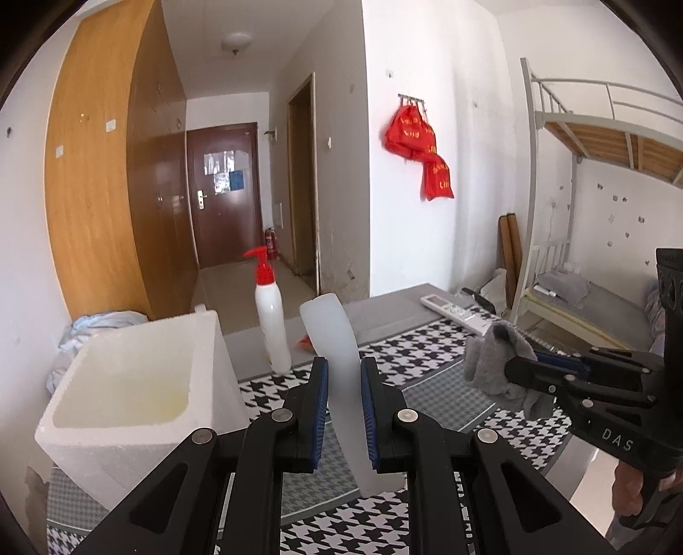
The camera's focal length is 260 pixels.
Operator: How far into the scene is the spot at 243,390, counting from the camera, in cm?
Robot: roughly 36.9 cm
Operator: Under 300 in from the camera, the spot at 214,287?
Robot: yes
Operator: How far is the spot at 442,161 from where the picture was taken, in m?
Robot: roughly 1.394 m
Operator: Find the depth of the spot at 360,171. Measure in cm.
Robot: roughly 140.5 cm
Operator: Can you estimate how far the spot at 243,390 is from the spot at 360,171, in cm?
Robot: roughly 137.8 cm
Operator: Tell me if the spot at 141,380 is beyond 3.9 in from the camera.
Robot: yes
